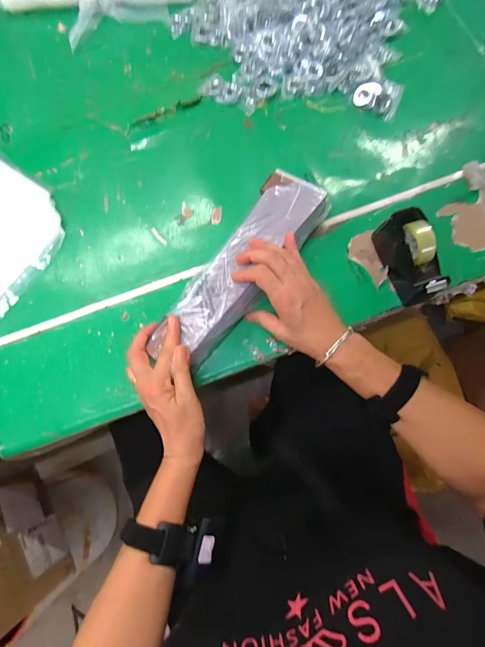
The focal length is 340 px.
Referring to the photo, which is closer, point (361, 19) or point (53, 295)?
point (53, 295)

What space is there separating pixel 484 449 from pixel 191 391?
0.301m

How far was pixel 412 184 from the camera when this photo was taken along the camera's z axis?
1.625 feet

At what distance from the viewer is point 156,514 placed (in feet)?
1.130

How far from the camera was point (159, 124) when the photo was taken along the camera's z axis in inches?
21.13

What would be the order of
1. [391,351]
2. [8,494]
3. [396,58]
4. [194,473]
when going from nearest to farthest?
[194,473], [396,58], [8,494], [391,351]

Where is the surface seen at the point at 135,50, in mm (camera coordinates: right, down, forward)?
(-179, -457, 567)

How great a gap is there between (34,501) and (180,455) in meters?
0.423

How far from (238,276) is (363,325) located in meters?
0.188

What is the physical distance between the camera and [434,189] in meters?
0.483

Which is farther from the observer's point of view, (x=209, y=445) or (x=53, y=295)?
(x=209, y=445)

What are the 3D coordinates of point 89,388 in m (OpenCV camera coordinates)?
(-0.205, 0.086, 0.453)

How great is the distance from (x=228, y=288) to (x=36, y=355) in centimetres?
27.9

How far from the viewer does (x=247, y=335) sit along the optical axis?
1.511 feet

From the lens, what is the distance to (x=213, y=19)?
0.566 m

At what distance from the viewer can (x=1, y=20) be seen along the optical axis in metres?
0.600

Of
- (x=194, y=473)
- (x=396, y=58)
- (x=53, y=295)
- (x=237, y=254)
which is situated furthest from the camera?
(x=396, y=58)

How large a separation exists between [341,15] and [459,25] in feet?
0.621

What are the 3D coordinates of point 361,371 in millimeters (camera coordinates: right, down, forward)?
(133, 54, 378)

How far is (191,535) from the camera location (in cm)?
36.5

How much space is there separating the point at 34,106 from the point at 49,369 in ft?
1.462

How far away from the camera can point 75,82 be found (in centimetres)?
56.2

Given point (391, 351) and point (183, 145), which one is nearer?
point (183, 145)
